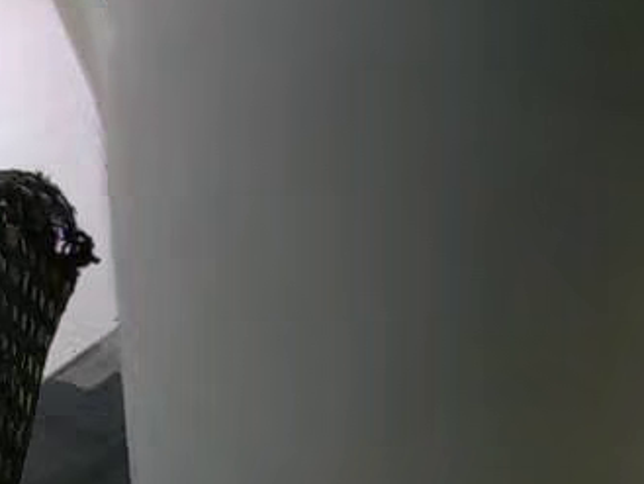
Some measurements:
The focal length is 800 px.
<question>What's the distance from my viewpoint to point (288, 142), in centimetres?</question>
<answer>5.5</answer>
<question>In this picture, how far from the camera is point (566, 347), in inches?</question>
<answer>2.3</answer>
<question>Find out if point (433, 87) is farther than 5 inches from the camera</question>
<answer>No.</answer>
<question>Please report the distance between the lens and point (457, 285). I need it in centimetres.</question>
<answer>5.7</answer>
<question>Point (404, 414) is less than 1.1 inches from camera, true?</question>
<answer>No.</answer>
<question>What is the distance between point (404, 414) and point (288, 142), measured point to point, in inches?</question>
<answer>0.9</answer>
